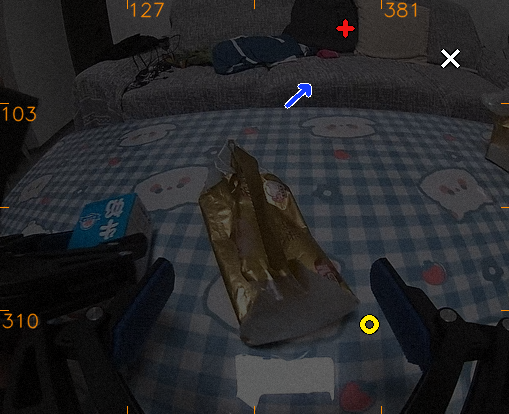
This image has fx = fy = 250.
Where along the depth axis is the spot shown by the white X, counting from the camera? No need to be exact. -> 92 cm
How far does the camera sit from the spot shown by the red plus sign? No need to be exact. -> 96 cm
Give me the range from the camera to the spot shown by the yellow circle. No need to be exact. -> 15 cm
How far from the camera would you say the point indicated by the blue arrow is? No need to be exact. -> 74 cm
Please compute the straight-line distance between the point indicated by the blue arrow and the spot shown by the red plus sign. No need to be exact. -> 60 cm
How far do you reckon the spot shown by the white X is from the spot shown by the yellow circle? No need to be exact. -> 158 cm
